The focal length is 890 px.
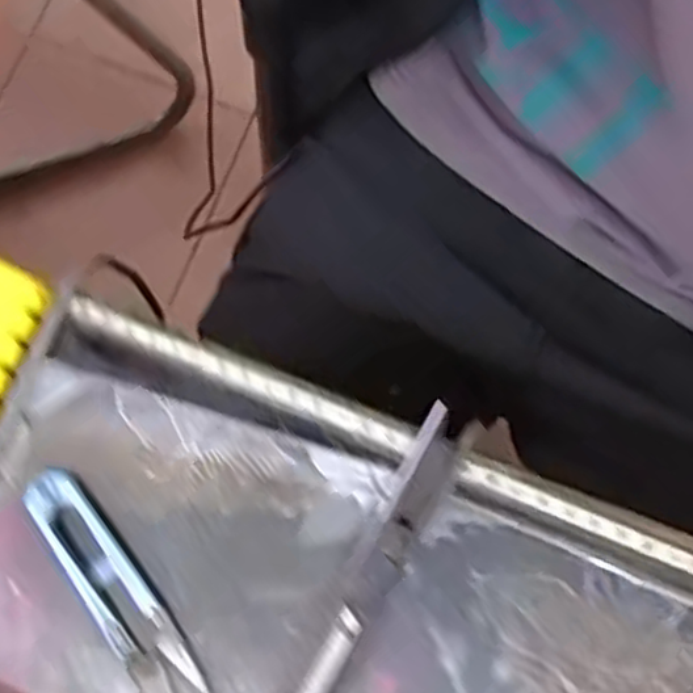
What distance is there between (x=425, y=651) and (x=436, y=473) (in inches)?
2.49

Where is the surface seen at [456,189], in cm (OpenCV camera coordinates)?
(5.8, -8.3, 47.0)

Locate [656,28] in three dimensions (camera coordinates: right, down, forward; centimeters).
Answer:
(12.1, -12.4, 34.7)

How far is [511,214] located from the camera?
474mm

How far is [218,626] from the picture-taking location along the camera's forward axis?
0.334m

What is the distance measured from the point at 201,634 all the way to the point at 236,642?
0.044 ft

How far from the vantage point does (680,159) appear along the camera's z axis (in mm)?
388

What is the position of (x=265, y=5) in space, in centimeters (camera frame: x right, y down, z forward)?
(-4.0, -17.0, 43.2)

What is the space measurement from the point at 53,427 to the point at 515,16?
28.2 centimetres

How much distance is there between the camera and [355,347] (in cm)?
47.5

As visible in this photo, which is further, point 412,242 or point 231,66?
point 231,66

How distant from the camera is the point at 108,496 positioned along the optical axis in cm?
34.1

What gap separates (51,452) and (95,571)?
0.158 feet

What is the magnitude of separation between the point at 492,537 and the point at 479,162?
21.3 centimetres

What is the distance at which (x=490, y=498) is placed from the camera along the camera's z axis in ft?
1.116

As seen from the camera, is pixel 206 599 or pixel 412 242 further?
pixel 412 242

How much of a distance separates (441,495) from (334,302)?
162mm

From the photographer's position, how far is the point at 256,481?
13.40 inches

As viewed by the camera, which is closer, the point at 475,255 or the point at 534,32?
the point at 534,32

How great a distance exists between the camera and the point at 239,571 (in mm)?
337

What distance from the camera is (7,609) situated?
1.095ft

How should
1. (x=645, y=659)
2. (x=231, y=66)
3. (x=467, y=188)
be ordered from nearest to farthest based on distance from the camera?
1. (x=645, y=659)
2. (x=467, y=188)
3. (x=231, y=66)

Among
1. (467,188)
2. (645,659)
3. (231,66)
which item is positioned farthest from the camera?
(231,66)
